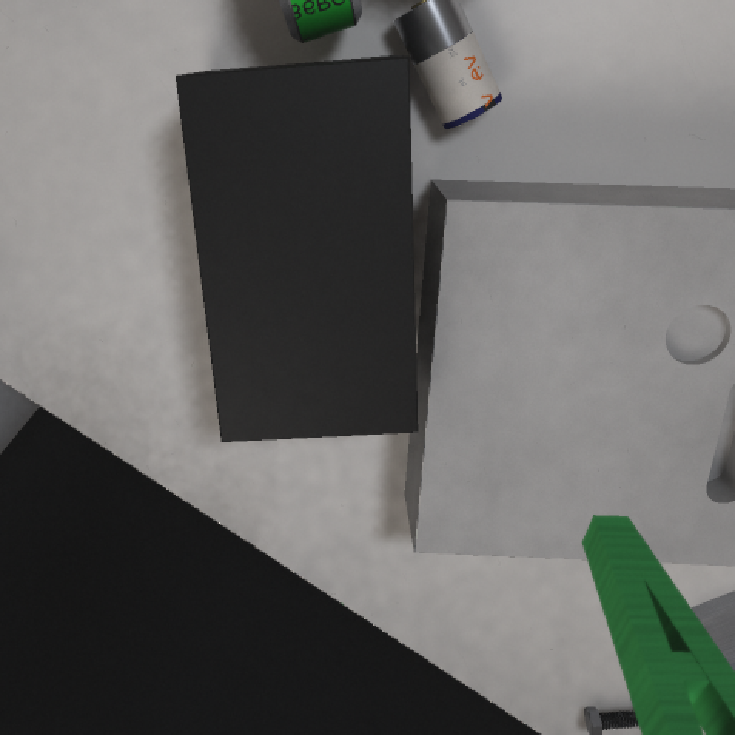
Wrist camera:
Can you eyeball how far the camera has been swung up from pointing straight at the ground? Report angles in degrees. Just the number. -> 22
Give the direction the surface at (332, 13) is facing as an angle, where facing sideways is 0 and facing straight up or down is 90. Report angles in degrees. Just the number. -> 34
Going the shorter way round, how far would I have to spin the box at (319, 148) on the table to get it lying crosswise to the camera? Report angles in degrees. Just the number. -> 87
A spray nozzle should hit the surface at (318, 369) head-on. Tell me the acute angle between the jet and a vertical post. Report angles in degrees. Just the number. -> 0
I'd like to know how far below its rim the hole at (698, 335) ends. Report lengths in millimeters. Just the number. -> 6
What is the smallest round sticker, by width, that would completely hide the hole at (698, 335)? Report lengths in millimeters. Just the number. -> 33
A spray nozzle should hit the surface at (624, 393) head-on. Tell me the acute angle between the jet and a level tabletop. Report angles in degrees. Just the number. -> 90
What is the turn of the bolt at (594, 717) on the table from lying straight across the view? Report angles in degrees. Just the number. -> 6
